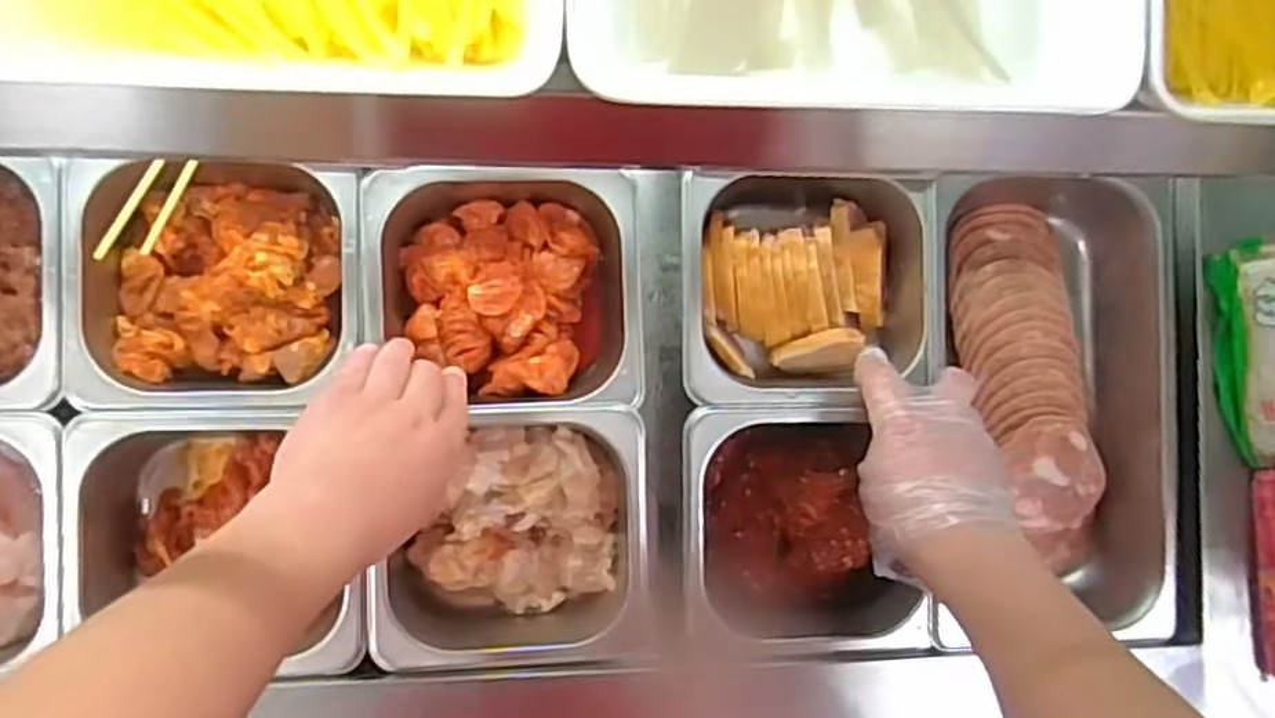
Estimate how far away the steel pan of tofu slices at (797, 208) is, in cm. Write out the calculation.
Edge pixels: (683, 291), (933, 293)
True size ≈ 17.5 cm
Apparent size = √((933 − 683)² + (293 − 291)²) = 250 px
Focal length ≈ 910 px
Distance from the camera = focal length × true size ÷ apparent size = 910 × 17.5 ÷ 250 = 63.7 cm
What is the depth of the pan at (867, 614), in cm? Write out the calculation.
Edge pixels: (694, 597), (929, 597)
True size ≈ 16.1 cm
Apparent size = 929 − 694 = 235 px
Distance from the camera = focal length × true size ÷ apparent size = 910 × 16.1 ÷ 235 = 62.3 cm
